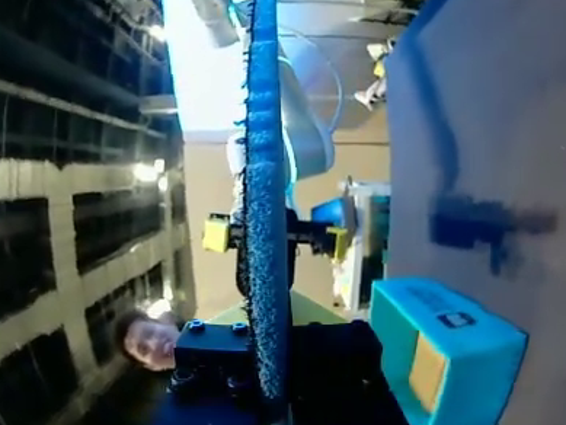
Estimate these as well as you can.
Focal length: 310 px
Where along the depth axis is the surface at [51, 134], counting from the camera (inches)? ~125.1in
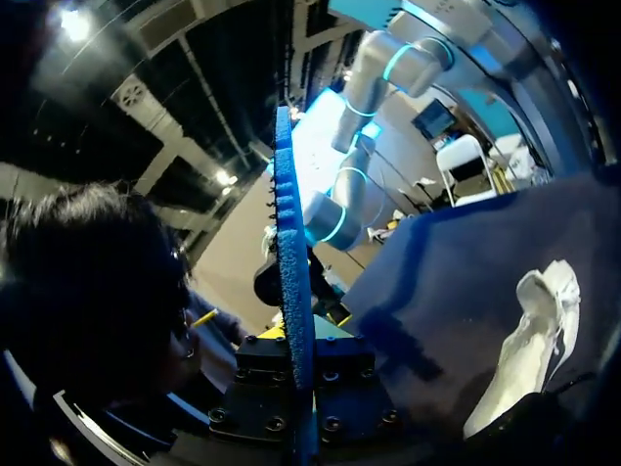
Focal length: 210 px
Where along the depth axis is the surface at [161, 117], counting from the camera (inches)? ~100.7in
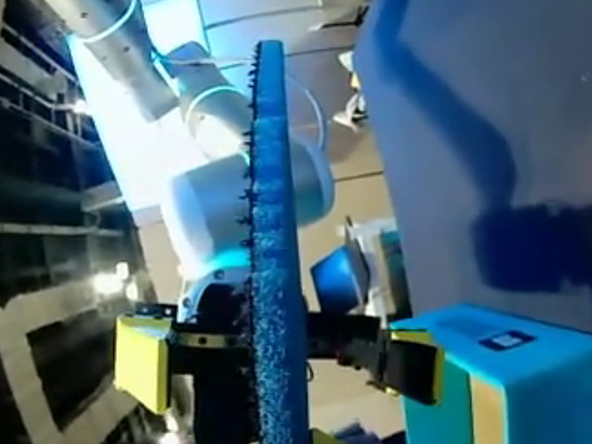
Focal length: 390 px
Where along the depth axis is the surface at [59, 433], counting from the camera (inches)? ~132.6in
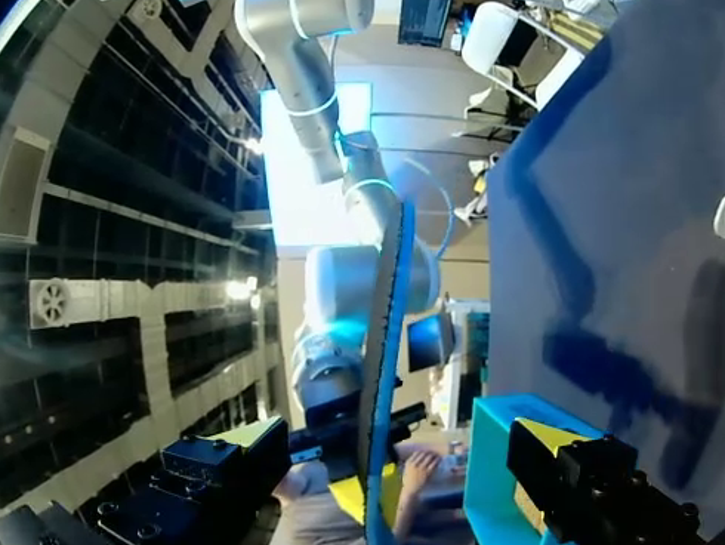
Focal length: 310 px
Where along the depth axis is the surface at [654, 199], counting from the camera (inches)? ~10.3in
